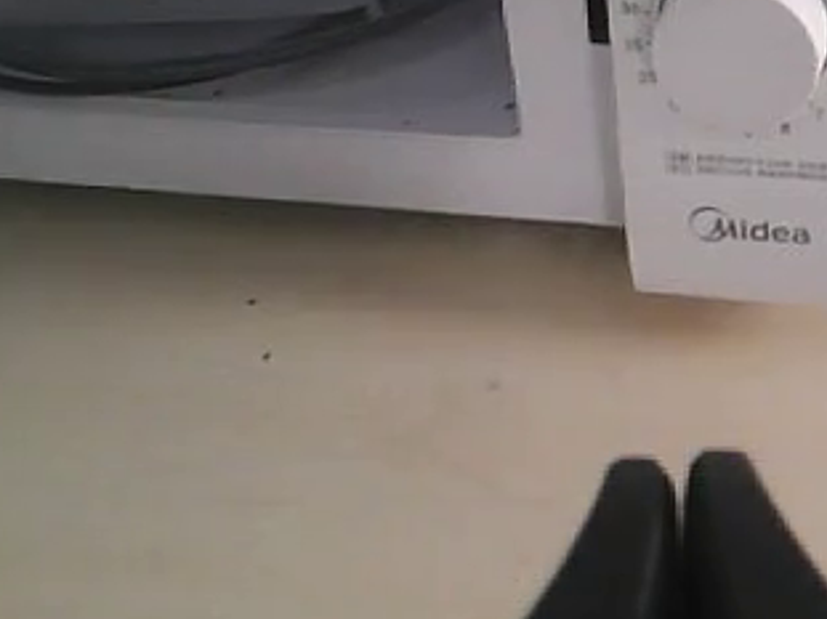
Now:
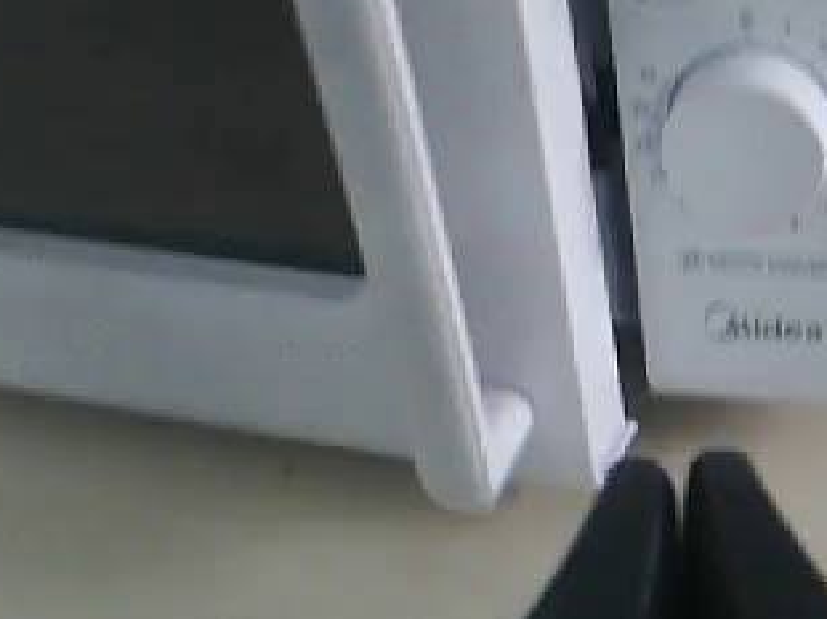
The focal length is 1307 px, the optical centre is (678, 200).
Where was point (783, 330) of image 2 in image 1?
[770, 233]
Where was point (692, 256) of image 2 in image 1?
[679, 157]
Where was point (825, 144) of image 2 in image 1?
[819, 52]
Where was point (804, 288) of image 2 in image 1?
[792, 194]
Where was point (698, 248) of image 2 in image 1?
[685, 149]
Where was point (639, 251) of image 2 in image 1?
[629, 153]
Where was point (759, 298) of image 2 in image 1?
[747, 203]
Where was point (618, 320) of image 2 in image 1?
[607, 221]
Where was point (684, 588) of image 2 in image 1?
on the gripper
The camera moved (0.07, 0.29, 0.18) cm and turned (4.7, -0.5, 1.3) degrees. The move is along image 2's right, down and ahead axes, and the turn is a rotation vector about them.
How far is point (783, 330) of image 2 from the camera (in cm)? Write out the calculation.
In image 1: (770, 233)
Lens distortion: small
With the camera's turn undone = (770, 233) rotated by (-4.7, 0.5, -1.3) degrees = (784, 339)
Disparity in y = 339 - 330 = 9 px, too small to triangulate
Depth: about 37.1 cm
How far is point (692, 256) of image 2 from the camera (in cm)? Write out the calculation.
In image 1: (679, 157)
Lens distortion: small
With the camera's turn undone = (679, 157) rotated by (-4.7, 0.5, -1.3) degrees = (691, 264)
Disparity in y = 264 - 256 = 8 px, too small to triangulate
Depth: about 36.6 cm
